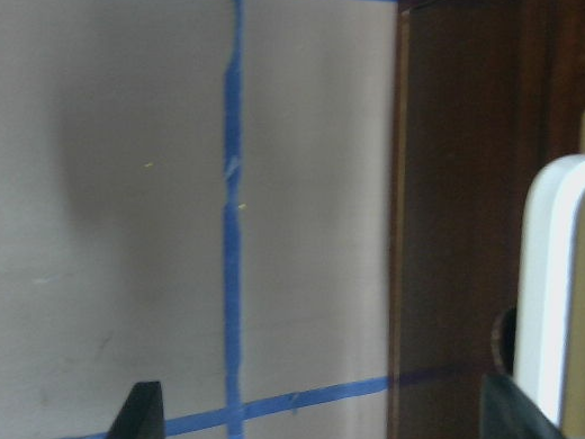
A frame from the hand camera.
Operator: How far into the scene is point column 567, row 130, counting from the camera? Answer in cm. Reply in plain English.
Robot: In camera coordinates, point column 567, row 130 has a depth of 20.5cm.
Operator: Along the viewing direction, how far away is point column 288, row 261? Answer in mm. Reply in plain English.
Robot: Point column 288, row 261 lies at roughly 307mm from the camera.
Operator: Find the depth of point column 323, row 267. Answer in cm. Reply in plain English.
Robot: Point column 323, row 267 sits 31.6cm from the camera.
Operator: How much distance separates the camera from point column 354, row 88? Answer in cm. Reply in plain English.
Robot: The camera sees point column 354, row 88 at a depth of 30.7cm.
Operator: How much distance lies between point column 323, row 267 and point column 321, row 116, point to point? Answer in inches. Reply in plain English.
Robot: The estimated distance from point column 321, row 116 to point column 323, row 267 is 3.5in.
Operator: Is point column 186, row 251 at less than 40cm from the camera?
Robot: Yes.
